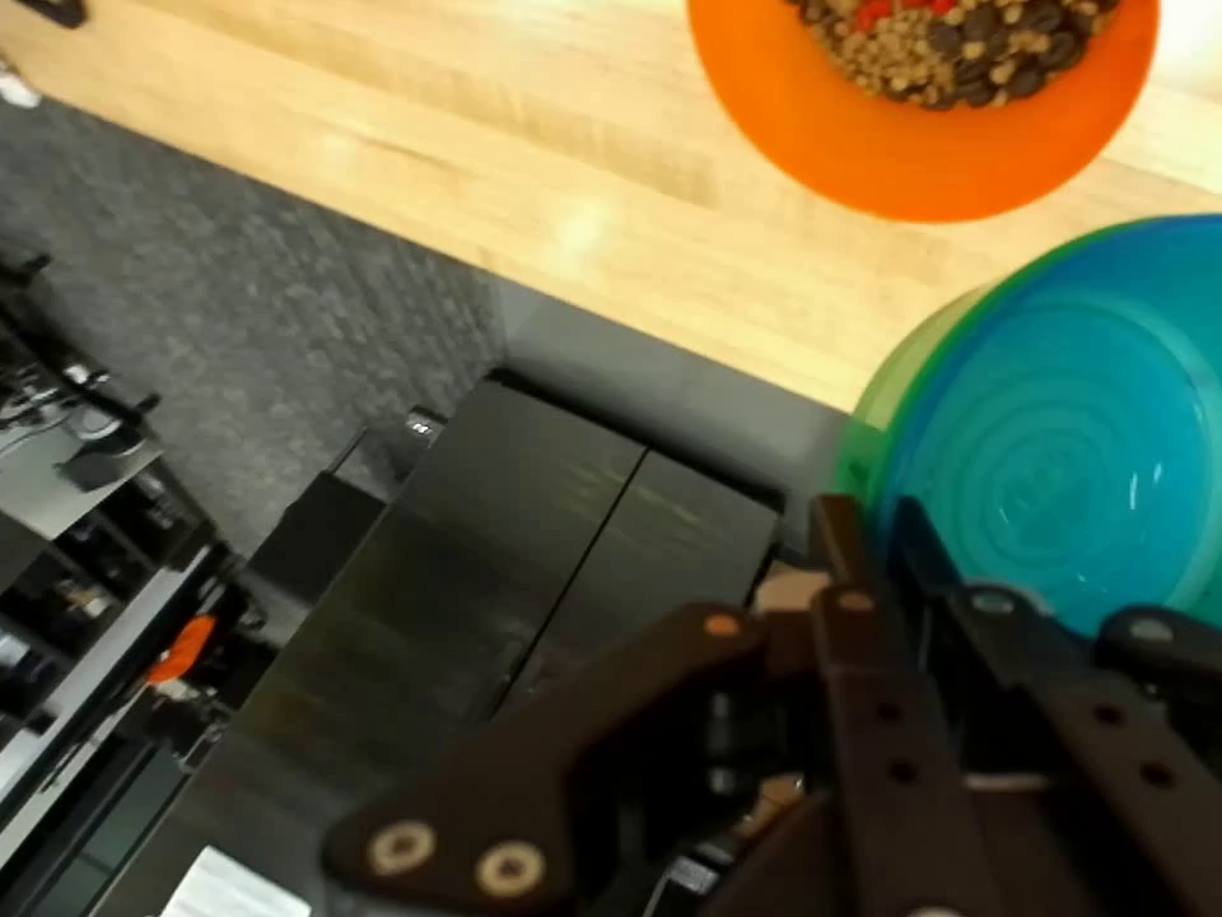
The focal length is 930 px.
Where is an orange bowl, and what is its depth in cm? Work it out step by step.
Pixel: (908, 167)
Edges: (726, 112), (1129, 112)
Apparent span = 1129 - 726 = 403 px
True span ≈ 11.0 cm
Depth = focal length × true span / apparent span = 930 × 11.0 / 403 = 25.4 cm
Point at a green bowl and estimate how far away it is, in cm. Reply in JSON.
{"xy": [1162, 447], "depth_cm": 20.2}
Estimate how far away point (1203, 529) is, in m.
0.204
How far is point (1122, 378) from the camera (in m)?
0.197
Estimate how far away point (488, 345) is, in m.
2.272
